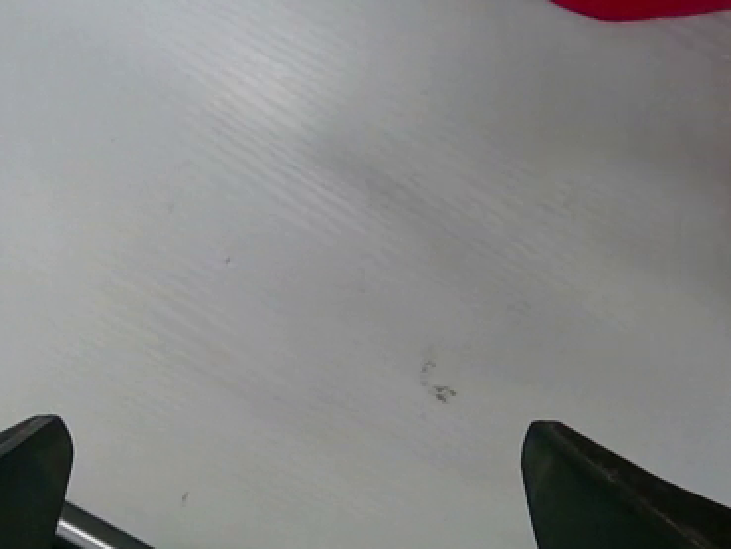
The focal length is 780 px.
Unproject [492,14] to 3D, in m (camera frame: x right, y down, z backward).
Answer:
(0.033, -0.068, -0.213)

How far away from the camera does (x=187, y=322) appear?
0.876 ft

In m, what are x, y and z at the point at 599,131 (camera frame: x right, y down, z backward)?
(0.064, -0.039, -0.220)

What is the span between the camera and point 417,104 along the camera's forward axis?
0.740 ft

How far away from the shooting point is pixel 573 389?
25.2cm

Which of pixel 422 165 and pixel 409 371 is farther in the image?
pixel 409 371

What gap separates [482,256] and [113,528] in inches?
7.71

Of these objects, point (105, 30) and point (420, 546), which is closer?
point (105, 30)

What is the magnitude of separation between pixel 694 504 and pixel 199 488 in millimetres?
232

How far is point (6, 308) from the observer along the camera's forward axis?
0.911 ft

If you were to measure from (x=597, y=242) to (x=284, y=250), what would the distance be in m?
0.096

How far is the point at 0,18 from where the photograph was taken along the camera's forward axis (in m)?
0.235

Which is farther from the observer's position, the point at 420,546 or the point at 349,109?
the point at 420,546

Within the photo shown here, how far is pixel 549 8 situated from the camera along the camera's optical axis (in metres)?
0.210

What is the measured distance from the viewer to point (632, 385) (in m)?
0.248

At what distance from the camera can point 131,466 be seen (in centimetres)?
29.8

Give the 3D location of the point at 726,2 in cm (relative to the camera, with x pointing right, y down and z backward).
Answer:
(8.5, -6.4, -19.3)

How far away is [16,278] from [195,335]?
0.068 m

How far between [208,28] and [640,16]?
0.381 feet

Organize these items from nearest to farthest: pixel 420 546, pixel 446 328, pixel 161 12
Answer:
pixel 161 12 → pixel 446 328 → pixel 420 546

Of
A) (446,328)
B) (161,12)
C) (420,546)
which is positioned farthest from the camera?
(420,546)

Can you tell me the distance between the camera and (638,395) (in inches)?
9.81

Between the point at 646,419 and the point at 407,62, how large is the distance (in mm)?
136
